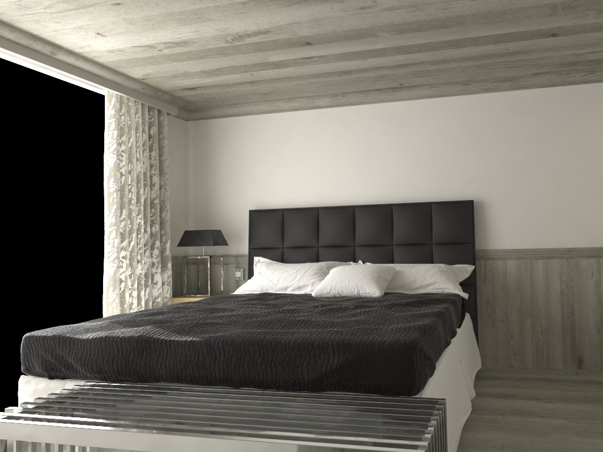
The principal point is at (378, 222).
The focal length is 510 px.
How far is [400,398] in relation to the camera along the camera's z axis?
221 cm

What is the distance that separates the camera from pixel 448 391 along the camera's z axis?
116 inches

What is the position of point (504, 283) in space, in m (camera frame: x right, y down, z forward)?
(1.23, 0.60, 5.00)

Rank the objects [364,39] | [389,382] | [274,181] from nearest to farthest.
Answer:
[389,382], [364,39], [274,181]

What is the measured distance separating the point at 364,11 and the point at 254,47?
105 cm

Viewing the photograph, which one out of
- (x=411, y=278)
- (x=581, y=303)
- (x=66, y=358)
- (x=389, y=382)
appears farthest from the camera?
(x=581, y=303)

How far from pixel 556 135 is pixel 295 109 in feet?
8.88

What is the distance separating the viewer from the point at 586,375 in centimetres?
459

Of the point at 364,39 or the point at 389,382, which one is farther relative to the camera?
the point at 364,39

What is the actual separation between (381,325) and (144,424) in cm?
124

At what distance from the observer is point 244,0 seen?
3.28 meters

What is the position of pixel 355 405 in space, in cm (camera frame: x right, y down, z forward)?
(-10, 76, 213)

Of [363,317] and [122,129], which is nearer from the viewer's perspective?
[363,317]

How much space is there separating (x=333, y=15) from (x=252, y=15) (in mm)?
543

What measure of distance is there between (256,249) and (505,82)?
10.1 feet

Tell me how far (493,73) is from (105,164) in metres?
3.64

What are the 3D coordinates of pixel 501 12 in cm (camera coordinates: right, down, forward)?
(85, -144, 354)

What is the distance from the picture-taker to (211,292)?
5.54 m

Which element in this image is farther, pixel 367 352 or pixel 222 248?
pixel 222 248

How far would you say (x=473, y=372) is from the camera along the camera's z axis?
14.5ft

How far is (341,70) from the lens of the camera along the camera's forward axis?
15.2 feet

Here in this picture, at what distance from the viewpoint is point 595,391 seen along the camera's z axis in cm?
412

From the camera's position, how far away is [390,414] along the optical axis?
2.01m
